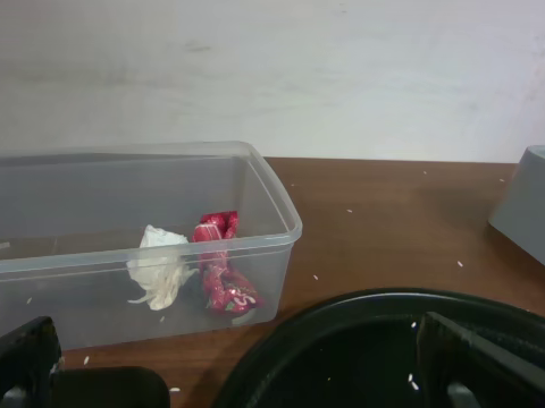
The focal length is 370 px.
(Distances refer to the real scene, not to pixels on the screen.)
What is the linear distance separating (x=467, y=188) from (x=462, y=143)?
0.369 feet

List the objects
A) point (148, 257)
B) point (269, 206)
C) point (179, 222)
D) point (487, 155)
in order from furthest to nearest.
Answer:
point (487, 155), point (179, 222), point (269, 206), point (148, 257)

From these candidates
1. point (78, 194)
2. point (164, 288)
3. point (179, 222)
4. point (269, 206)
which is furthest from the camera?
point (179, 222)

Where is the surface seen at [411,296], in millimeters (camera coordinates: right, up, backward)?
(121, -81, -333)

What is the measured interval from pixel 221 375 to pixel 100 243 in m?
0.204

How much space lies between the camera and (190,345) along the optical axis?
289 millimetres

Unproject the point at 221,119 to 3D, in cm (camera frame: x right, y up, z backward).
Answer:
(-8.2, 13.5, -58.6)

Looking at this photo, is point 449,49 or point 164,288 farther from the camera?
point 449,49

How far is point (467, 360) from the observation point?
0.259ft

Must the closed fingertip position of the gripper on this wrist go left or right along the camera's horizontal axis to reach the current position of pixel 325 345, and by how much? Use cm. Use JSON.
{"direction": "right", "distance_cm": 5.1}

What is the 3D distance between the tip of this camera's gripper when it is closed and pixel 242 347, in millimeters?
213

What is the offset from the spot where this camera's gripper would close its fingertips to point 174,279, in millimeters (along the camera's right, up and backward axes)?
(-58, -18, -153)

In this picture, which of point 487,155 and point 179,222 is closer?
point 179,222

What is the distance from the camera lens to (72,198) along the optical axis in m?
0.372

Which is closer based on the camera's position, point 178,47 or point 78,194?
point 78,194

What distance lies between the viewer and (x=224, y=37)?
52.6 cm

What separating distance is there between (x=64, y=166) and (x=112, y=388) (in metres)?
0.232

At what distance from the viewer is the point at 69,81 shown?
527mm

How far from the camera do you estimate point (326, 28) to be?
0.539 metres

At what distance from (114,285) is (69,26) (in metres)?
0.436

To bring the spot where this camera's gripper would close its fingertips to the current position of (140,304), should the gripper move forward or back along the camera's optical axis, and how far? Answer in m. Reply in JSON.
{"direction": "forward", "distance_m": 0.159}

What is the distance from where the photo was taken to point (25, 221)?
0.367 metres

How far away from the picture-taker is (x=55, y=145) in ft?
1.880

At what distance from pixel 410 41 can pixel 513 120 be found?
23.8 centimetres

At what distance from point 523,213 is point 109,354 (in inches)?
18.19

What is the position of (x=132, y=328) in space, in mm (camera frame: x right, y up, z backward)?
(-105, -93, -268)

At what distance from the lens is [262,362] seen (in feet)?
0.867
